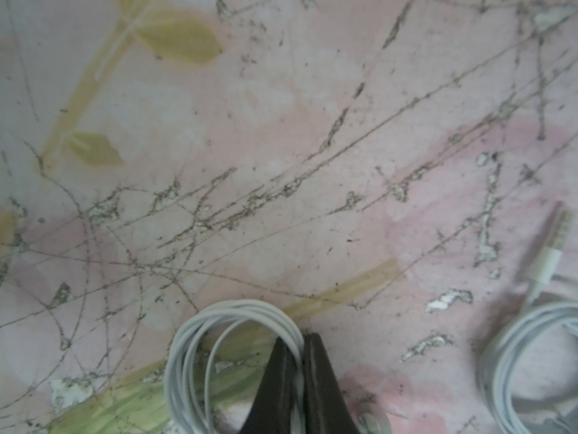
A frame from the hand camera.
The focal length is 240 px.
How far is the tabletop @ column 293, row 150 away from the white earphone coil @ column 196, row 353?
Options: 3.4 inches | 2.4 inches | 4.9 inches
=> 3.4 inches
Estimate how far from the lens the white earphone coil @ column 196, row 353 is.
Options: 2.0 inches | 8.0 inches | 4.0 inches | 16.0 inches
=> 4.0 inches
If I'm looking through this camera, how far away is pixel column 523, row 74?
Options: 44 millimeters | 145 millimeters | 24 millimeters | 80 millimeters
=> 80 millimeters
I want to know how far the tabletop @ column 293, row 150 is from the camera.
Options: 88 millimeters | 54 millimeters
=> 88 millimeters
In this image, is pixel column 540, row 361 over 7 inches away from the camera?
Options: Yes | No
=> No
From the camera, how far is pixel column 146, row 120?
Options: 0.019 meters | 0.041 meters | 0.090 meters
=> 0.090 meters
